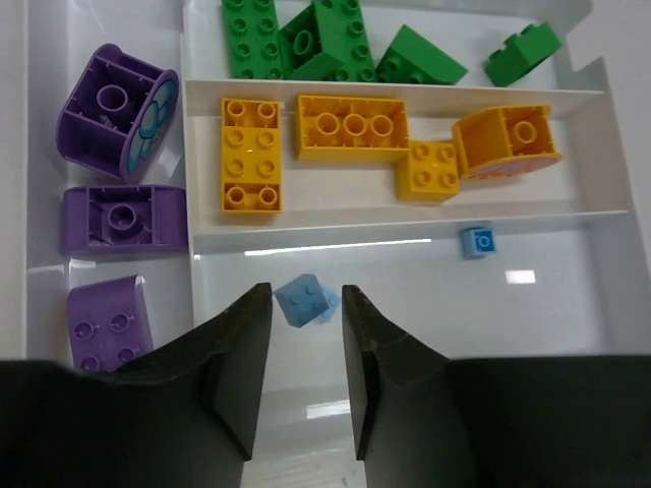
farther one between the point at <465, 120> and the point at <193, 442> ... The point at <465, 120>
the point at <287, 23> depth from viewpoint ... 24.6 centimetres
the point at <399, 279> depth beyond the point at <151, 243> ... 4.0 centimetres
